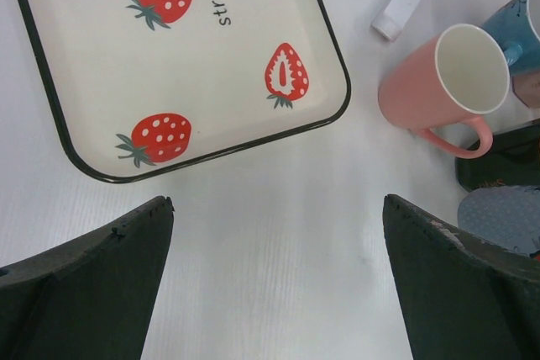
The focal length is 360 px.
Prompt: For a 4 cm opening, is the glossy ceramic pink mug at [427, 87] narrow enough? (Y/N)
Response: N.

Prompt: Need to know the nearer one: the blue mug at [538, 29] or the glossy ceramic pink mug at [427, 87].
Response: glossy ceramic pink mug

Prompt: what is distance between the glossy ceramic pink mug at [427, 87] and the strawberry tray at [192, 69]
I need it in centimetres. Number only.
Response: 20.9

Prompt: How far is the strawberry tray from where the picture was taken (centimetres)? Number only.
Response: 33.3

